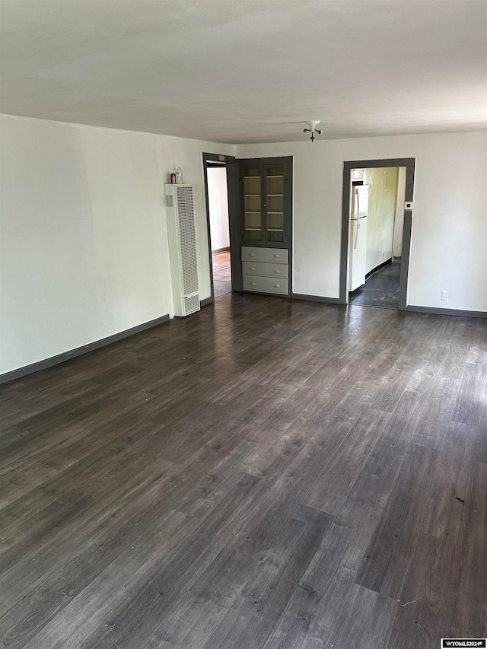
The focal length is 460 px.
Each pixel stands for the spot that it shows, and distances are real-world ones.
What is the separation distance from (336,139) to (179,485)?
17.0 feet

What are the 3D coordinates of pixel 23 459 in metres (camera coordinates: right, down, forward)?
(-1.46, 0.90, 3.03)

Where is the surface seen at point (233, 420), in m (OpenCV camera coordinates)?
(-0.08, 0.73, 3.48)

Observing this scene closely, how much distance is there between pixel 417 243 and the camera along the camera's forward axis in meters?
6.11

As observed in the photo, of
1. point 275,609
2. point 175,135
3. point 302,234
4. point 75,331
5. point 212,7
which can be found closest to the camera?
point 212,7

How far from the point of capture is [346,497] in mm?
2590

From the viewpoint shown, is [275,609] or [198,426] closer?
[275,609]

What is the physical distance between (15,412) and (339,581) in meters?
2.83

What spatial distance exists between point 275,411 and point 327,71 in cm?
236

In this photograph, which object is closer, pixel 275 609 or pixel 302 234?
pixel 275 609

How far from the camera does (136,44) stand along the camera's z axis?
1.99 m

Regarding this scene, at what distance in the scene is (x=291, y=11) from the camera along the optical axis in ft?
5.45

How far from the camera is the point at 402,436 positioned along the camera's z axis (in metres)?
3.21

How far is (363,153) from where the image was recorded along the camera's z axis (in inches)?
243

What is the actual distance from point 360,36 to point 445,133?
169 inches

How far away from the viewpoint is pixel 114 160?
502 centimetres

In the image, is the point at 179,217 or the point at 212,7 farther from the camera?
the point at 179,217

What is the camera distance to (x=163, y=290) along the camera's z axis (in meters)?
6.04

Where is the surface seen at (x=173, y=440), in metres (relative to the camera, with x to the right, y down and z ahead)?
(-0.49, 0.82, 3.21)

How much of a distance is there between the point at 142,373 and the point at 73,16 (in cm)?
321

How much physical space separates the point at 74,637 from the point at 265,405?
2.16 m

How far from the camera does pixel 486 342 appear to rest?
16.5 feet

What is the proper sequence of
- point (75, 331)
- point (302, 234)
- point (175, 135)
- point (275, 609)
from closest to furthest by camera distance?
point (275, 609)
point (75, 331)
point (175, 135)
point (302, 234)
